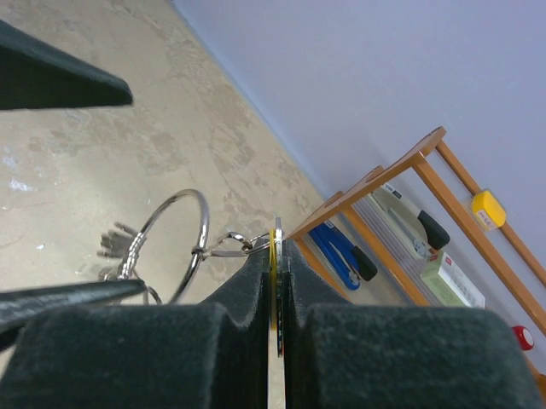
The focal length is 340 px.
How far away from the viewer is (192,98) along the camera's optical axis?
2.151ft

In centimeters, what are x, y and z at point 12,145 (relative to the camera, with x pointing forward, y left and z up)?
(44.3, 35.7, 8.5)

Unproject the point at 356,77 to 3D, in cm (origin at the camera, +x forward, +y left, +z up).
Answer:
(61.5, -14.3, 24.3)

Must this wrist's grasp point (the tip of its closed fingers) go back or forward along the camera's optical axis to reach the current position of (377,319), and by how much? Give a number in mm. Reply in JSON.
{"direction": "back", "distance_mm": 116}

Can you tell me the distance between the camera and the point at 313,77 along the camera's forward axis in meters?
0.66

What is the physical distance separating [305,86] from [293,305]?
66.4 centimetres

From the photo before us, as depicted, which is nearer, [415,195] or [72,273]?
[72,273]

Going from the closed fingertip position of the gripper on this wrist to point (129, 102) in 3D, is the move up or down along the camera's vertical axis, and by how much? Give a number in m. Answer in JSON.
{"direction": "up", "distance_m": 0.062}

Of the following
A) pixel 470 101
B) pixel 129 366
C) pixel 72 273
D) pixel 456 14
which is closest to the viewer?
pixel 129 366

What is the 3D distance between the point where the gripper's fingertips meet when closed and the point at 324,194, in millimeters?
606

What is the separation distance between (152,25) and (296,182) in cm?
44.1

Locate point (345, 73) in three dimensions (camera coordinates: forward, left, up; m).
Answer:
(0.624, -0.124, 0.253)

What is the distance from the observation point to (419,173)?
412mm

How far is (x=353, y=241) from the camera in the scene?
26.67 inches

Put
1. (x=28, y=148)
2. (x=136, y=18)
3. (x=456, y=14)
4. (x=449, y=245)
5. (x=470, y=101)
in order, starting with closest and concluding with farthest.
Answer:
(x=28, y=148) < (x=456, y=14) < (x=470, y=101) < (x=449, y=245) < (x=136, y=18)

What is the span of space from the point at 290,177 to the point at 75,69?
1.954ft

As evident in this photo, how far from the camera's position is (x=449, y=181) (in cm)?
46.2

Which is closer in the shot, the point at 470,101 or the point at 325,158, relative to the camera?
the point at 470,101

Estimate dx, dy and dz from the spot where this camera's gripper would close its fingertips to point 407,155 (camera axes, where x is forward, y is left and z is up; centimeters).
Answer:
(29.2, -17.1, 8.7)

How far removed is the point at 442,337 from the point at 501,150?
613 millimetres

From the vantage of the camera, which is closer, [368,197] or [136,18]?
[368,197]

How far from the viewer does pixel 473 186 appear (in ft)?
1.54

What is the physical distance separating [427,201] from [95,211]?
564mm

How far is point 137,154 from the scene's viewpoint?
0.54m

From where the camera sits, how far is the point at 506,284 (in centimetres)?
41.2

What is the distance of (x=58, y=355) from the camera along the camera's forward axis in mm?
31

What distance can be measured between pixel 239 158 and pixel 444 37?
1.309 feet
